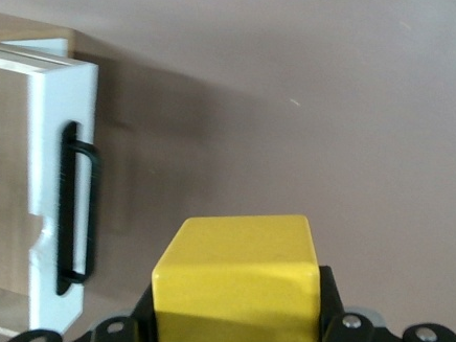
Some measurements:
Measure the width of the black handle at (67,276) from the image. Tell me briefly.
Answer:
About 4.0 cm.
